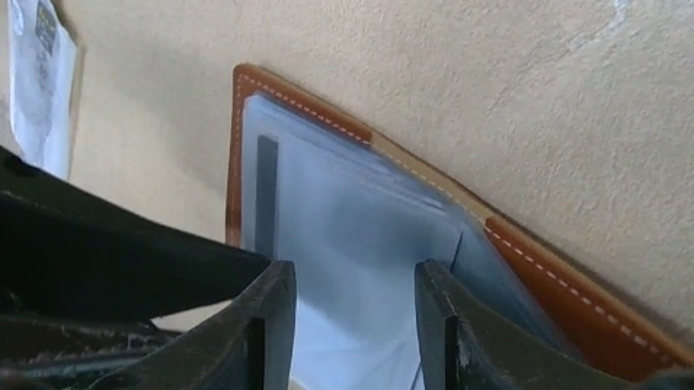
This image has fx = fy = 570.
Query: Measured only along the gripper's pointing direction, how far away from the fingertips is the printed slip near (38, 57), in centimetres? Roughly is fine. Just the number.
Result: 19
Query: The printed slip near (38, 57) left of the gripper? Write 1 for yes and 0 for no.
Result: 1
